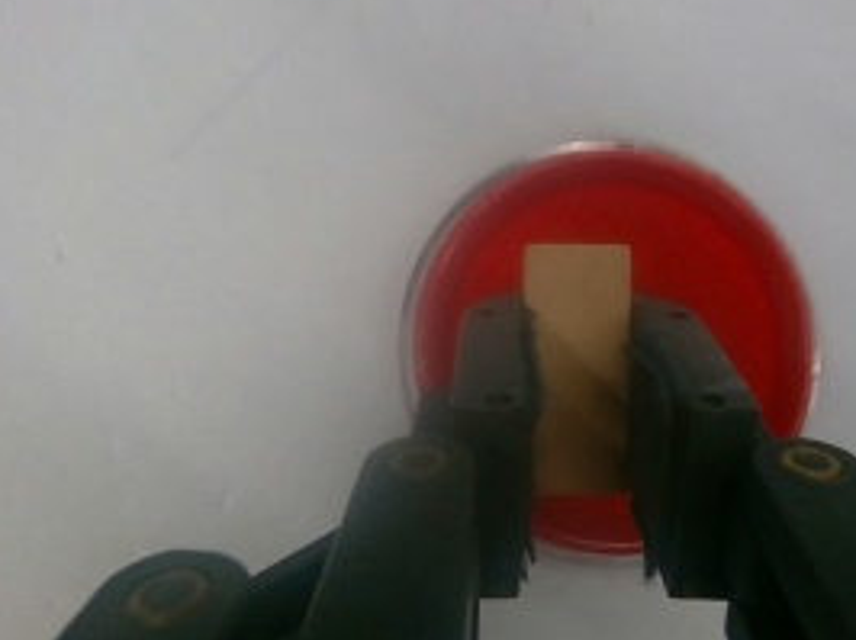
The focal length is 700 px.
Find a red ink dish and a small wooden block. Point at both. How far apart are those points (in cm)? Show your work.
Red ink dish: at (596, 194), depth ≈ 13.4 cm
Small wooden block: at (577, 278), depth ≈ 9.7 cm
Offset across the image ≈ 2.0 cm
Depth offset = 13.4 - 9.7 = 3.7 cm
Total distance = sqrt(offset across the image^2 + depth offset^2) = sqrt(2.0^2 + 3.7^2) = 4.2 cm
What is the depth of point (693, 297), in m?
0.136
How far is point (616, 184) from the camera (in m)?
0.135
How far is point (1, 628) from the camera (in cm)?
12.7
